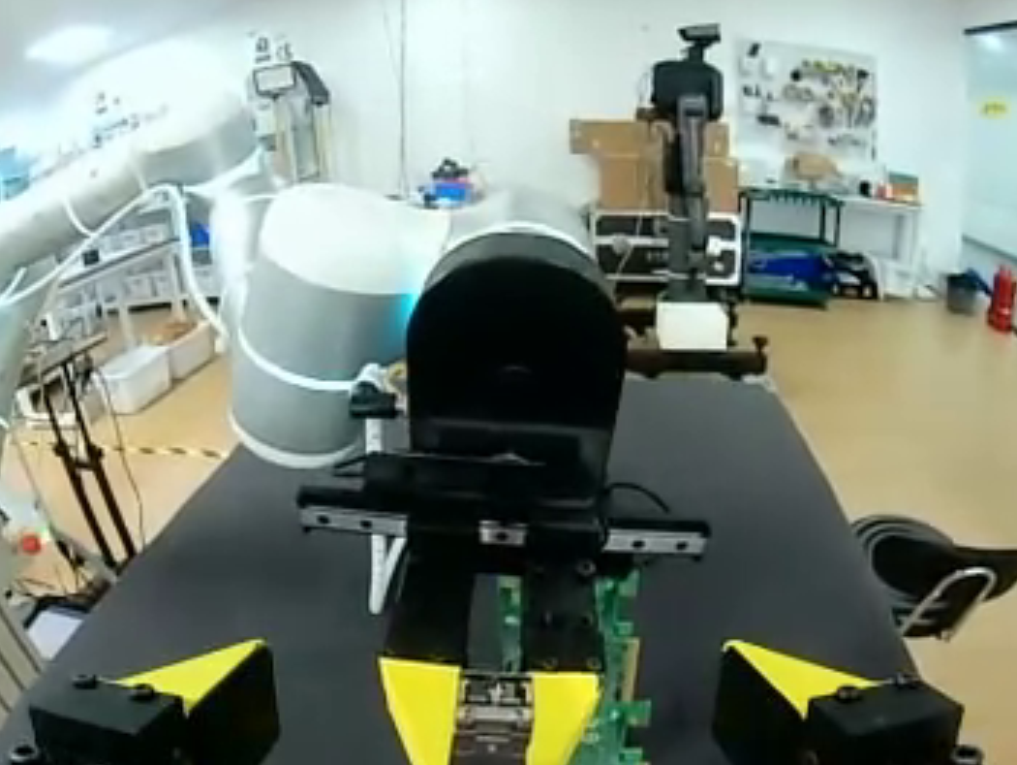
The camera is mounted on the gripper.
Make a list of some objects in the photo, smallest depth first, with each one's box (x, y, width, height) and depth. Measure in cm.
1. white storage bin: [99, 346, 72, 70], 286.9 cm
2. white storage bin: [169, 326, 46, 55], 331.8 cm
3. cardboard box: [570, 119, 159, 38], 348.8 cm
4. white pegboard: [726, 38, 154, 139], 357.5 cm
5. cardboard box: [785, 151, 55, 32], 371.9 cm

